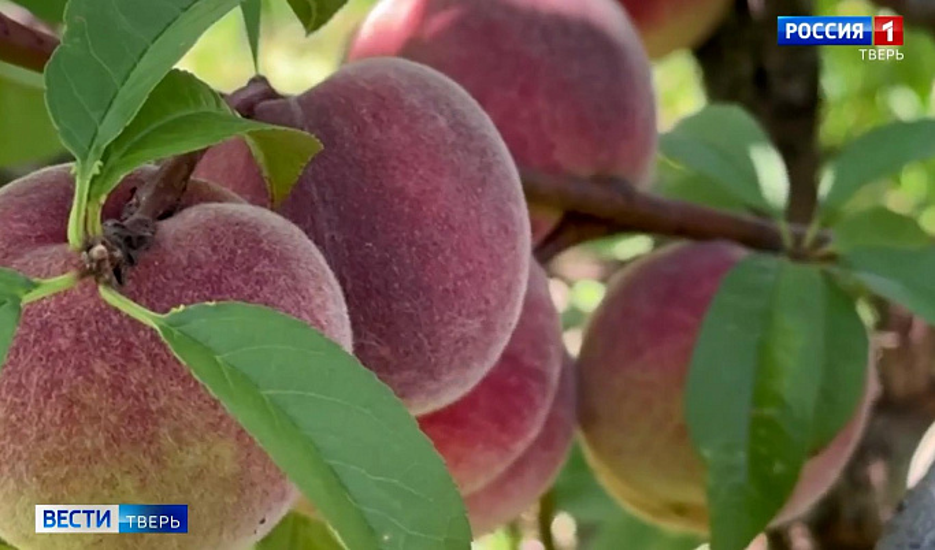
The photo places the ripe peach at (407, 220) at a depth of 34.6 centimetres.
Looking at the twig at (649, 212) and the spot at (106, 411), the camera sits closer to the spot at (106, 411).
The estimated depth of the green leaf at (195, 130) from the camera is 30.5 centimetres.
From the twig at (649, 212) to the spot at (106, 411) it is 24.1 centimetres.
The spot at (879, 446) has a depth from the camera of 63.6 centimetres.
